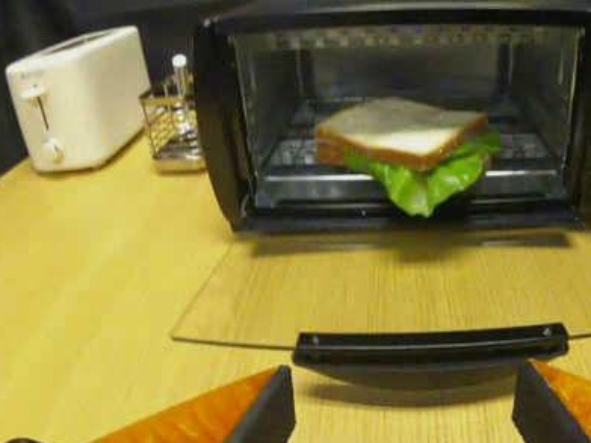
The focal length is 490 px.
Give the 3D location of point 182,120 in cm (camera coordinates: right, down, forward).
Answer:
(-12.6, -11.9, 50.2)

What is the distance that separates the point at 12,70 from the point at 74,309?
1.085 feet

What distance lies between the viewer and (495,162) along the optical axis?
1.102ft

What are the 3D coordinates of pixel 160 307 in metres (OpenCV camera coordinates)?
(-0.095, 0.068, 0.322)

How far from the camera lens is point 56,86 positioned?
467mm

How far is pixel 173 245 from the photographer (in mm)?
388

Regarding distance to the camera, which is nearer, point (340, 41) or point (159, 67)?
point (340, 41)

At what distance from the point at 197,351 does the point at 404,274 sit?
0.485 feet

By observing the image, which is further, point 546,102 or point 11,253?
point 11,253

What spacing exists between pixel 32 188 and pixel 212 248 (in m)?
0.295

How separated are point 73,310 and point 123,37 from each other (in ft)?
1.337

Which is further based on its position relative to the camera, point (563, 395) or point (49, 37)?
point (49, 37)

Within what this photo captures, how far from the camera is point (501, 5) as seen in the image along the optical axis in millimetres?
243

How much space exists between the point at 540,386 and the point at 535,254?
0.718 feet

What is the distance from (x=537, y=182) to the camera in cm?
31.7

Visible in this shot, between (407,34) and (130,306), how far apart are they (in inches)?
10.82

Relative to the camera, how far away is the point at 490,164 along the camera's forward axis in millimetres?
327

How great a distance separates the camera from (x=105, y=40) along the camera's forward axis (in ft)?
1.681

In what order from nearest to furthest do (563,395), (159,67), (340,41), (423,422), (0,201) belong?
(563,395) < (423,422) < (340,41) < (0,201) < (159,67)

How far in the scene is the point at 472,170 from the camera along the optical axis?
312 millimetres

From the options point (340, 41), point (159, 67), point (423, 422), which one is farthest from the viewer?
point (159, 67)

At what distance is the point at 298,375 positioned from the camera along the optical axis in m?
0.257

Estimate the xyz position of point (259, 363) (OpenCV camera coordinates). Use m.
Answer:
(-0.024, 0.093, 0.269)
